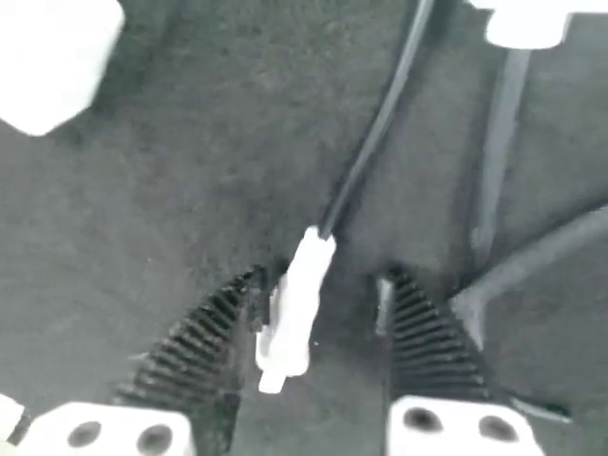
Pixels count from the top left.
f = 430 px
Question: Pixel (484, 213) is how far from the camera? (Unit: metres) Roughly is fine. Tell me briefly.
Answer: Close to 0.11 m.

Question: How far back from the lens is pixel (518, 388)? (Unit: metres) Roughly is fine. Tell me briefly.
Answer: Pixel (518, 388) sits about 0.14 m away.

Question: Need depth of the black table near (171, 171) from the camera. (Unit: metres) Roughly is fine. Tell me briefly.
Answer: Around 0.12 m.

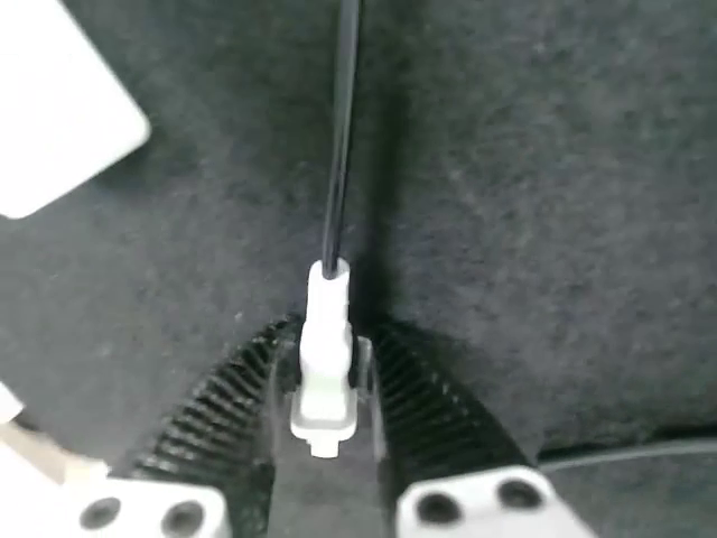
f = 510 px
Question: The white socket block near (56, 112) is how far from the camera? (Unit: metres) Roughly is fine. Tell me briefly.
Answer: Close to 0.10 m.

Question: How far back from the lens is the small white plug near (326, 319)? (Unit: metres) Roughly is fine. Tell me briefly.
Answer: The small white plug near (326, 319) sits about 0.11 m away.

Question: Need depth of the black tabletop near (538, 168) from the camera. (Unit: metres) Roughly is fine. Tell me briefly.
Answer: Around 0.09 m.

